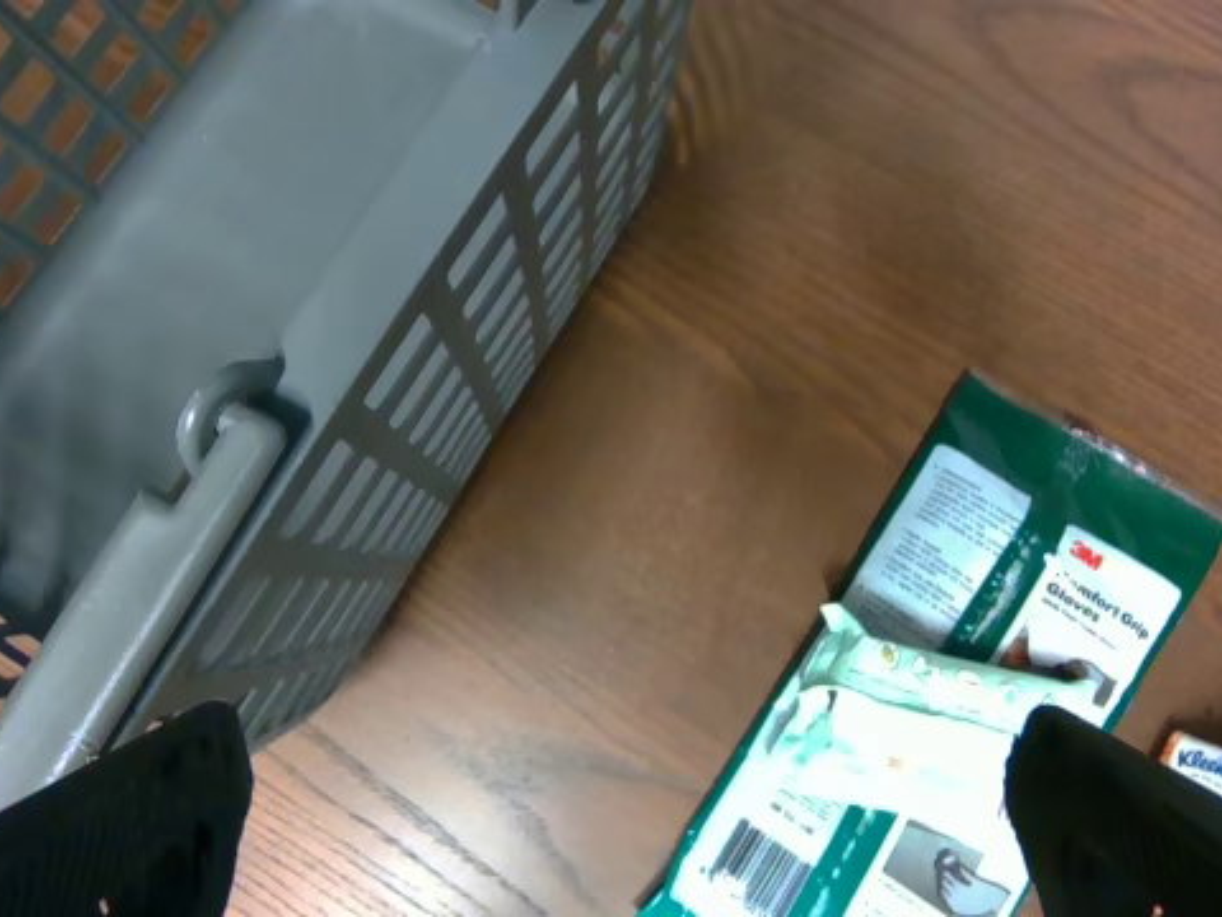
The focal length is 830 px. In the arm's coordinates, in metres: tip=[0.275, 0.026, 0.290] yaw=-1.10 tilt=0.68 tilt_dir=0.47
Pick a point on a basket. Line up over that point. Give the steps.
Basket: pixel (210, 230)
Going straight down, the gripper lands at: (614, 671)
Error right in the image ≈ -0.206 m
Error up in the image ≈ 0.213 m
Image right, in the arm's axes = (cos(yaw), sin(yaw)) = (cos(-1.10), sin(-1.10)) = (0.454, -0.891)
Image up, in the arm's axes = (-sin(yaw), cos(yaw)) = (0.891, 0.454)
Move = error right × image right + error up × image up = -0.206 × (0.454, -0.891) + 0.213 × (0.891, 0.454) = (0.096, 0.280) m
Goal = tip + move = (0.275, 0.026) + (0.096, 0.280) = (0.371, 0.306) m
Distance to move = √(0.096² + 0.280²) = 0.296 m
Lined up before the move (within 0.02 m)? 0.296 ≥ 0.02, so no
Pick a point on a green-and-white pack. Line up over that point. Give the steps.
Green-and-white pack: pixel (1039, 548)
Going straight down, the gripper lands at: (614, 671)
Error right in the image ≈ 0.196 m
Error up in the image ≈ 0.057 m
Image right, in the arm's axes = (cos(yaw), sin(yaw)) = (cos(-1.10), sin(-1.10)) = (0.454, -0.891)
Image up, in the arm's axes = (-sin(yaw), cos(yaw)) = (0.891, 0.454)
Move = error right × image right + error up × image up = 0.196 × (0.454, -0.891) + 0.057 × (0.891, 0.454) = (0.140, -0.149) m
Goal = tip + move = (0.275, 0.026) + (0.140, -0.149) = (0.415, -0.123) m
Distance to move = √(0.140² + (-0.149)²) = 0.204 m
Lined up before the move (within 0.02 m)? 0.204 ≥ 0.02, so no
